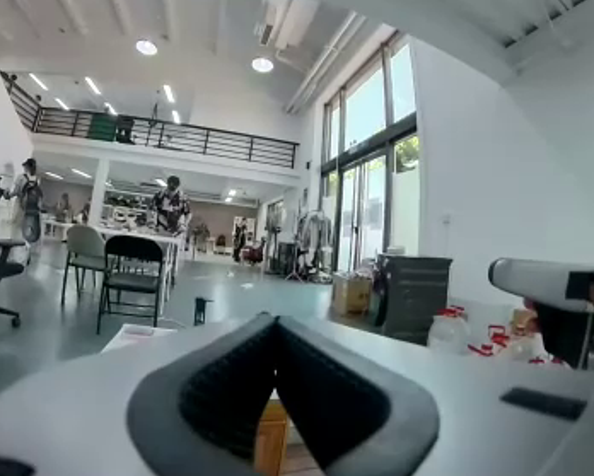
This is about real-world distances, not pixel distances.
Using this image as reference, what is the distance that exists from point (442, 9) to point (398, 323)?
7.446 ft

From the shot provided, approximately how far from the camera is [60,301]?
6.090ft

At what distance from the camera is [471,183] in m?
2.15

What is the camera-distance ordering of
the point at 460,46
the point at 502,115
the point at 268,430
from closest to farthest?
the point at 268,430
the point at 460,46
the point at 502,115

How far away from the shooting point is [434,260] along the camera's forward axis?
186.9 centimetres

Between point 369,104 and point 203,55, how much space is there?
15.462 feet

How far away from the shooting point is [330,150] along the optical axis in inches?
231.86

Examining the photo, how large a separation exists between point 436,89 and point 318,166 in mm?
3722

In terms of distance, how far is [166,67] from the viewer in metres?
5.34

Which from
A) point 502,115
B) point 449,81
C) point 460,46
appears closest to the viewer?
point 460,46

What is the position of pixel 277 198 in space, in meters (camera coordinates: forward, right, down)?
(6.653, -0.508, -1.022)

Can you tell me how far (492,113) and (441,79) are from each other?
0.84m

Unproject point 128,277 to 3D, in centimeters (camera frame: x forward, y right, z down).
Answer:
(185.7, -134.5, 35.7)

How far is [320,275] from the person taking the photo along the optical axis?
5.17 m

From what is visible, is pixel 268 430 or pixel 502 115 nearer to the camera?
pixel 268 430

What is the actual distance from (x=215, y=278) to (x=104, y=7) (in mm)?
6739

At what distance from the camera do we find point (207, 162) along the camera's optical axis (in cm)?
581.6

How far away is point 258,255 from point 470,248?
195.02 inches

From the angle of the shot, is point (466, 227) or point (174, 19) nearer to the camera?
point (466, 227)

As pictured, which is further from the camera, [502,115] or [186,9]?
[186,9]

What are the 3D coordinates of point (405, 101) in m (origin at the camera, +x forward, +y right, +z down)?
(3.407, 1.674, -1.994)

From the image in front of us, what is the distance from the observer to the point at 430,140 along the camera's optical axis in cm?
260.8

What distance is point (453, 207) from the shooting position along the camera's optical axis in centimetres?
236.5
